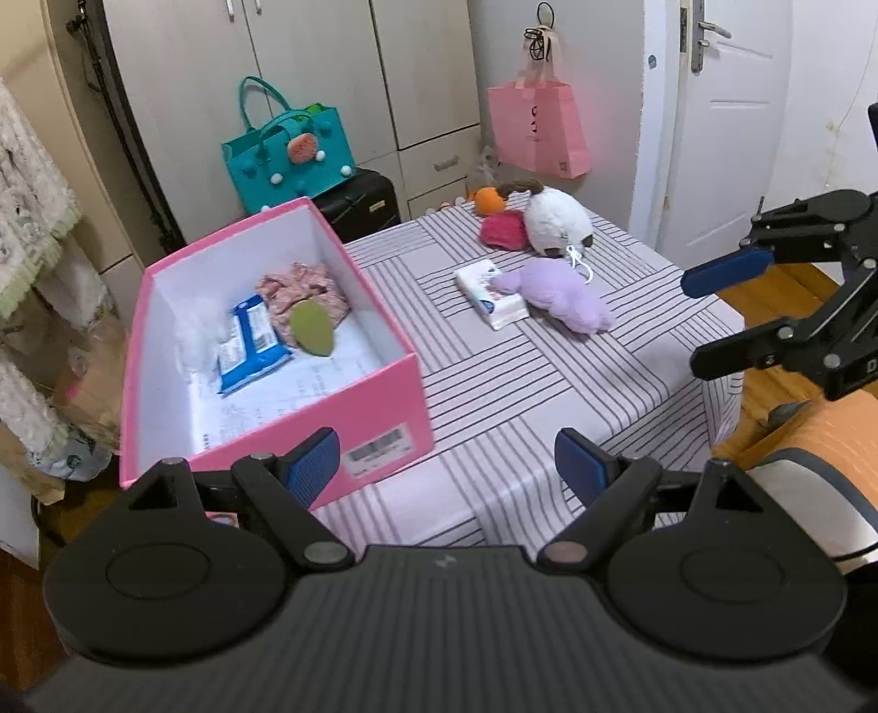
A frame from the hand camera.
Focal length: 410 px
In this photo, the way the pink box at <370, 379> must go, left or right, to reach the purple plush at <547, 283> is right.
direction to move the pink bag at <535, 117> to reach the pink box at <370, 379>, left or right: left
the pink bag at <535, 117> is the destination; in depth from the camera, the white tissue pack at <501, 310> goes farther
In distance from the camera, the purple plush at <547, 283> compared with the pink box at <370, 379> is farther.
The way the pink bag at <535, 117> must go, vertically in the frame, to land at the purple plush at <547, 283> is down.
Looking at the image, the pink bag at <535, 117> is positioned relative to the pink box at <370, 379> in this vertical direction: up.
For the pink bag at <535, 117> versus the white tissue pack at <501, 310> in the camera frame, the vertical direction is up.
